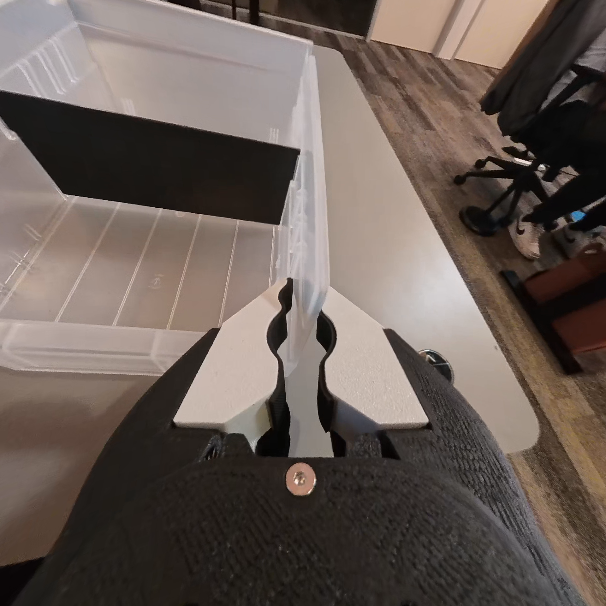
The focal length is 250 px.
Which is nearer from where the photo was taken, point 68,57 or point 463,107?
point 68,57

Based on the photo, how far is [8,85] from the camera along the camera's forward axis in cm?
16.3

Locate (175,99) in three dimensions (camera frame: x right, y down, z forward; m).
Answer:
(-0.129, -0.205, 0.257)

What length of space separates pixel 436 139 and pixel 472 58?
8.462ft

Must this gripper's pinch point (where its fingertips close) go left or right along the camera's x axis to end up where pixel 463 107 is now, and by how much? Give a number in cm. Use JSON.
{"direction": "right", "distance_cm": 159.8}

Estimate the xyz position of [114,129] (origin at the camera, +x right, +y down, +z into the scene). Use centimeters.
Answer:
(-11.9, -11.0, 16.1)

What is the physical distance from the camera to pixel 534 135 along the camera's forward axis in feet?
4.556

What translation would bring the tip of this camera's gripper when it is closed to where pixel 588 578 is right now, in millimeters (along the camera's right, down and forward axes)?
(860, 843, 612)

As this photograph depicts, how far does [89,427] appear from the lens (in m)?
0.145

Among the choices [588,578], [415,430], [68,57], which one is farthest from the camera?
[588,578]

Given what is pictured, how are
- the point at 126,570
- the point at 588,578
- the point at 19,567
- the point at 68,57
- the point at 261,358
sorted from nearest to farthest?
the point at 126,570, the point at 261,358, the point at 19,567, the point at 68,57, the point at 588,578

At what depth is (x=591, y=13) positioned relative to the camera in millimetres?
1133

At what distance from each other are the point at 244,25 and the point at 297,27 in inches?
148.93

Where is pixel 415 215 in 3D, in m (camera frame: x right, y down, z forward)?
(0.135, -0.105, 0.305)

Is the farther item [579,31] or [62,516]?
[579,31]

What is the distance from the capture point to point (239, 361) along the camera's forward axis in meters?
0.082

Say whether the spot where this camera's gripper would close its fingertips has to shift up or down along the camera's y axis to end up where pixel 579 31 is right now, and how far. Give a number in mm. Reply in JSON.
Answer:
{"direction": "up", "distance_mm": 1234}

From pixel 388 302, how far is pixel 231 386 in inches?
7.43

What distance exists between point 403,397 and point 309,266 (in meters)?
0.066

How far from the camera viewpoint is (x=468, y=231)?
4.975ft

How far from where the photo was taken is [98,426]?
0.146 meters

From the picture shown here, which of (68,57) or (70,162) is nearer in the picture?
(70,162)

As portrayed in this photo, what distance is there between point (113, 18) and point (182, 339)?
284 mm

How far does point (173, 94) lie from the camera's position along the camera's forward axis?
0.253 metres

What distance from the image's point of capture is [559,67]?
1.240 m

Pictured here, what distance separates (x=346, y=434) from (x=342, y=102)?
51.4cm

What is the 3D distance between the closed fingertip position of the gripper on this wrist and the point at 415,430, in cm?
10.5
